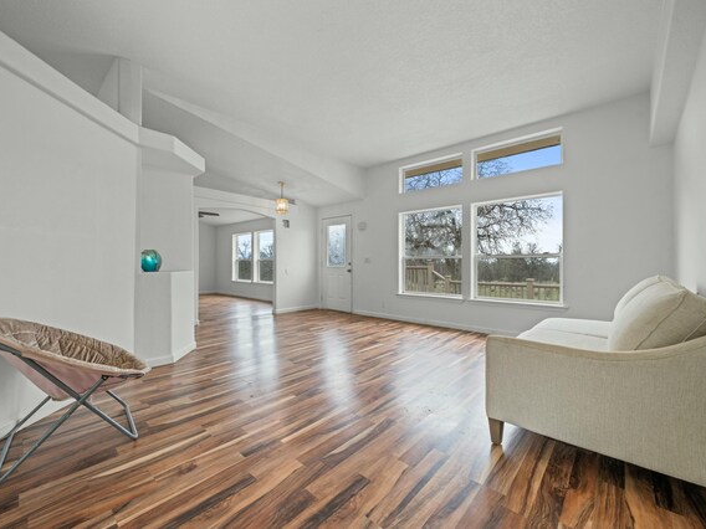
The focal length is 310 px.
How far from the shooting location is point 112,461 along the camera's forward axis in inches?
67.1

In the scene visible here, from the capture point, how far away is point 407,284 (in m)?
5.92

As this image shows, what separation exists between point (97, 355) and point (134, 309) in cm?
119

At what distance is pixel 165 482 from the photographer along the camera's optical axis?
5.00ft

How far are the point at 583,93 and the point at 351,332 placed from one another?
4.29 meters

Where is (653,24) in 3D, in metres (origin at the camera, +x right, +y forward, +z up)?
(2.44, 2.45, 1.95)

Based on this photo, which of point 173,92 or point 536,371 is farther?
point 173,92

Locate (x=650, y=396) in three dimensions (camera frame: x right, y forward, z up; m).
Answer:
(1.32, 1.34, -0.59)

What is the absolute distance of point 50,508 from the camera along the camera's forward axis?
1.37 meters

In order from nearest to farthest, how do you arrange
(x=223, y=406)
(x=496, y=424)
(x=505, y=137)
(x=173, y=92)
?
(x=496, y=424)
(x=223, y=406)
(x=173, y=92)
(x=505, y=137)

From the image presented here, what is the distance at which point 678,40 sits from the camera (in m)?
2.00

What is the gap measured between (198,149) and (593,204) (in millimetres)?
5926

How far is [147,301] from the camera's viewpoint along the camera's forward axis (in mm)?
3255

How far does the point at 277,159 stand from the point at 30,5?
9.89ft

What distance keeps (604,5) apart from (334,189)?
4.53 metres

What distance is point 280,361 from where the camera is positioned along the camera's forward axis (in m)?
3.42

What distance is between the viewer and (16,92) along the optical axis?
78.3 inches

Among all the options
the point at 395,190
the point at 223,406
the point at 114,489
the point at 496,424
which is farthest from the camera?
the point at 395,190

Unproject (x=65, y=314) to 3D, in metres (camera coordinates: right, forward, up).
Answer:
(-2.14, 2.35, -0.38)

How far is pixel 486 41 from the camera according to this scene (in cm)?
267

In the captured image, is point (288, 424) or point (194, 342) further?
point (194, 342)

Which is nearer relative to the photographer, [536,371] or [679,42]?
[536,371]

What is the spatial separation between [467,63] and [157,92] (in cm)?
362
